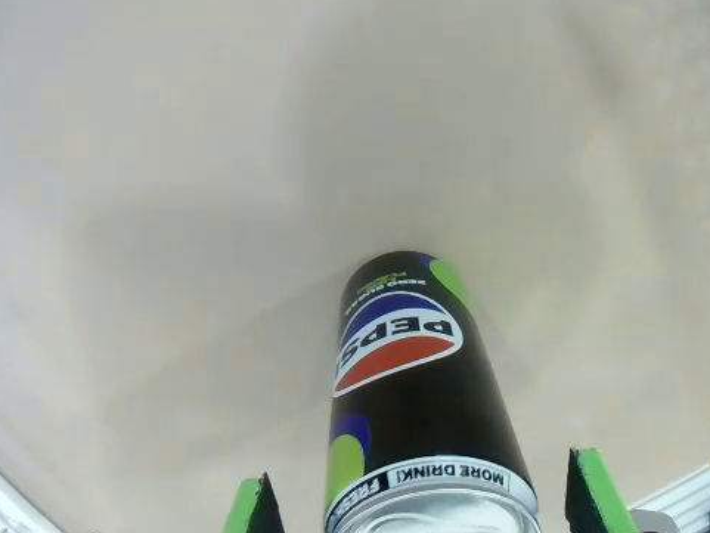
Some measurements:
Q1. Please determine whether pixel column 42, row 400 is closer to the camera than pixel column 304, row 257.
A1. No

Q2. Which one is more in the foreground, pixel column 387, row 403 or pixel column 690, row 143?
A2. Pixel column 387, row 403

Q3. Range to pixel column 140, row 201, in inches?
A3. 8.7 inches

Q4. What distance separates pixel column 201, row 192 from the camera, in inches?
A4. 8.7 inches

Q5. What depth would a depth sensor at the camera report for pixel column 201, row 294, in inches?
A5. 9.4 inches

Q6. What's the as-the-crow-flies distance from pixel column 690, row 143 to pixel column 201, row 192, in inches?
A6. 8.5 inches

